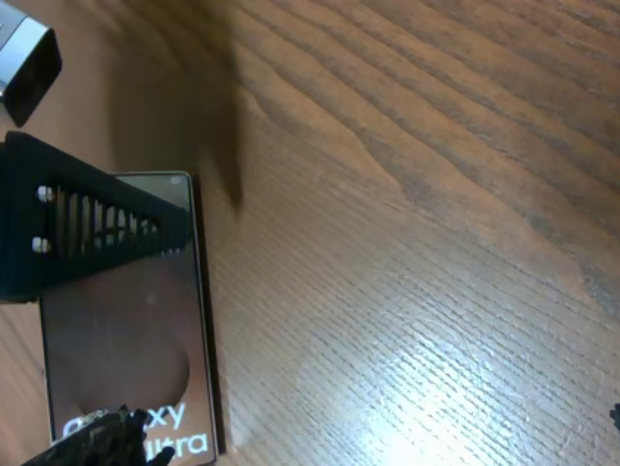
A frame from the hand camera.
The along-axis distance from the fingertips to the phone at pixel [128, 335] works out to 0.137 m.
The lateral move that lines the hand up with the phone at pixel [128, 335] is 0.126 m left.
